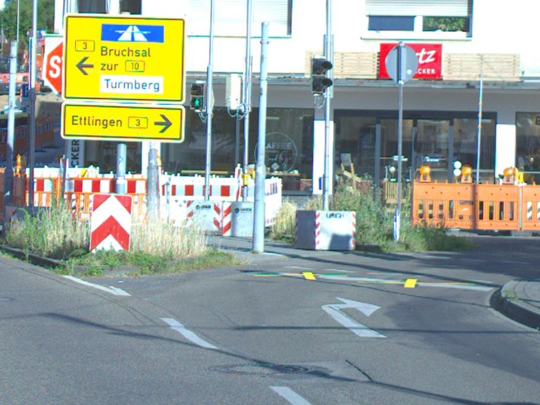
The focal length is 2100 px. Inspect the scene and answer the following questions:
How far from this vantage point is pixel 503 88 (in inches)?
1844

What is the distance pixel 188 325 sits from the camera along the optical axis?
1916 centimetres

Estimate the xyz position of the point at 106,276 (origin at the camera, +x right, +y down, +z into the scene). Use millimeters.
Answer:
(-2024, 915, 25940)

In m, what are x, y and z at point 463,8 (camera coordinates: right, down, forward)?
(4.50, -4.46, 48.83)

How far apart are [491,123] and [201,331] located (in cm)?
3551

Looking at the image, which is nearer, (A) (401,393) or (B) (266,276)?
(A) (401,393)

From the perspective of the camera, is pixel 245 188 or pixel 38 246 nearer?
pixel 38 246

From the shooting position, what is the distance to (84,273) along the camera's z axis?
26342mm

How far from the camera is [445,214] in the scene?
42.5 metres

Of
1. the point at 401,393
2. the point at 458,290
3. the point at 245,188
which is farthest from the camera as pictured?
the point at 245,188

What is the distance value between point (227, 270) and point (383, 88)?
21.0m

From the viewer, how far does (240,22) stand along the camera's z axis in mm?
49649

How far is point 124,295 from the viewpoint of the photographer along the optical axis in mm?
22312

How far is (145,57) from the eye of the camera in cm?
2906

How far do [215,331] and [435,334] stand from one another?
1.95 meters

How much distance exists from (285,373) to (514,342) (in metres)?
3.70

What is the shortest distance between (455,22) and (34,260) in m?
21.6

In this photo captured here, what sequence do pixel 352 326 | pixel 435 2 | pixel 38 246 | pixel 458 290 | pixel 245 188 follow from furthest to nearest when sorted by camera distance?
pixel 435 2
pixel 245 188
pixel 38 246
pixel 458 290
pixel 352 326

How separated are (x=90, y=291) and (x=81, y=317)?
3355 millimetres

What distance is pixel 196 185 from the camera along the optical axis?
45744mm

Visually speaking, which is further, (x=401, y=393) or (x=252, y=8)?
(x=252, y=8)

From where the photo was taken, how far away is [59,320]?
63.0 feet

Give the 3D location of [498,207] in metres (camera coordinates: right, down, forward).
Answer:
(4.60, 0.10, 42.44)
